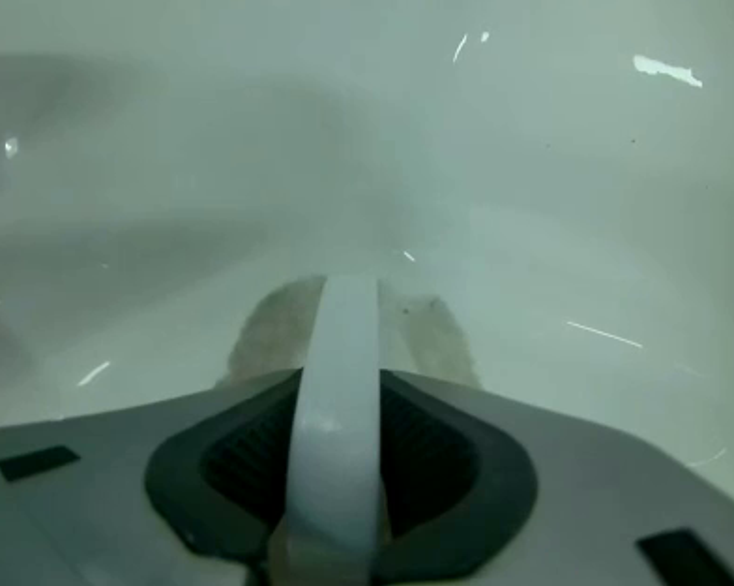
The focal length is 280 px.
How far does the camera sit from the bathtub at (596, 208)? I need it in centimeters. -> The depth is 20.8cm.
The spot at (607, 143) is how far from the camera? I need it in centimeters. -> Close to 19.6cm.
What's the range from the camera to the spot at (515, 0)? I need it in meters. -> Somewhere near 0.209m.
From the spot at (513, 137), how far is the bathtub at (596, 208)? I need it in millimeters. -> I get 103mm.
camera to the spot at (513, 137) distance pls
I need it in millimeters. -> Its depth is about 236mm.
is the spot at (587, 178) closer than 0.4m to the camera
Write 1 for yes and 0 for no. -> 1
